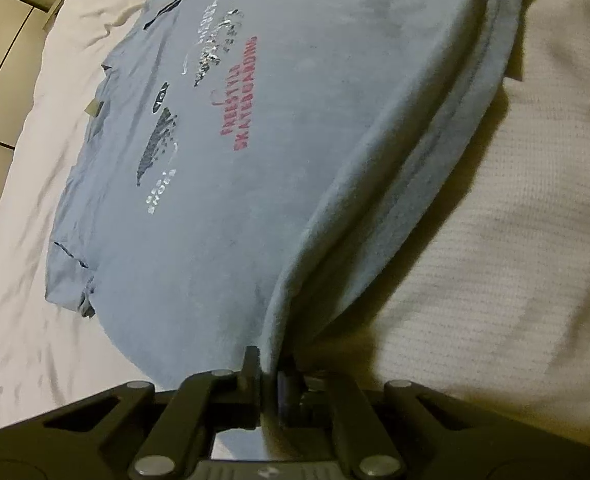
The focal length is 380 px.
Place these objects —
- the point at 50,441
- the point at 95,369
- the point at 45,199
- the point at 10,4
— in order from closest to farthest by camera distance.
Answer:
the point at 50,441, the point at 95,369, the point at 45,199, the point at 10,4

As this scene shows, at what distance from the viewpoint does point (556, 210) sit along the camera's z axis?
11.2 centimetres

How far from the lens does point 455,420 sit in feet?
0.248

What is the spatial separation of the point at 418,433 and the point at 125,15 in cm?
75.0

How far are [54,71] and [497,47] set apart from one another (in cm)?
99.0

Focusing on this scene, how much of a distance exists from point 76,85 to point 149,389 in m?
0.766

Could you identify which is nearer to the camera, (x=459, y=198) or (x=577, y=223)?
(x=577, y=223)

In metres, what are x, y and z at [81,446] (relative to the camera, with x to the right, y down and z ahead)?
(-0.042, 0.040, 0.058)

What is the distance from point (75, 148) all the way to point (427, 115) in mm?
562

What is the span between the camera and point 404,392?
9.0 centimetres

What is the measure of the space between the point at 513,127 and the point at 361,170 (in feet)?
0.213

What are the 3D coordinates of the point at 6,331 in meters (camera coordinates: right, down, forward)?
(-0.504, 0.152, 0.515)

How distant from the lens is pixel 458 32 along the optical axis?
134mm

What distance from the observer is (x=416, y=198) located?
0.138m

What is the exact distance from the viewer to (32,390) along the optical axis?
0.398m

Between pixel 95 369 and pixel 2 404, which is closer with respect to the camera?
pixel 95 369

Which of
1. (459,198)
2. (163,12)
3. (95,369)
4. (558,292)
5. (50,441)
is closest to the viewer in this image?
(50,441)

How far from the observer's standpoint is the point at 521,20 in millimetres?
132

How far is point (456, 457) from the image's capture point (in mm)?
60

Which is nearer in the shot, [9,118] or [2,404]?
[2,404]

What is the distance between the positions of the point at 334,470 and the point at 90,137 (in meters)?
0.530

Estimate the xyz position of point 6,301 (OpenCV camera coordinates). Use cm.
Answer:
(-51.8, 10.2, 54.0)

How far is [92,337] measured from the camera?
319mm
